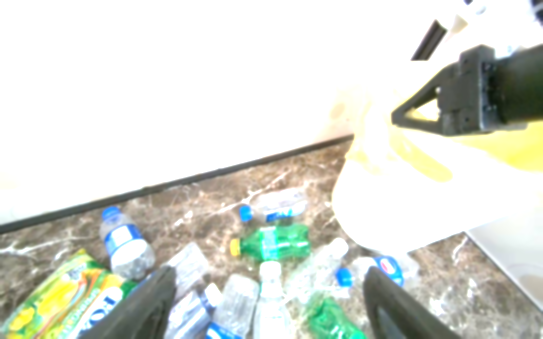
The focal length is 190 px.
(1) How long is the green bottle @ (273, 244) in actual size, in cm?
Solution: About 15.6cm.
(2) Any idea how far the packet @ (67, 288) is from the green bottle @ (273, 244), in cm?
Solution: About 36.0cm.
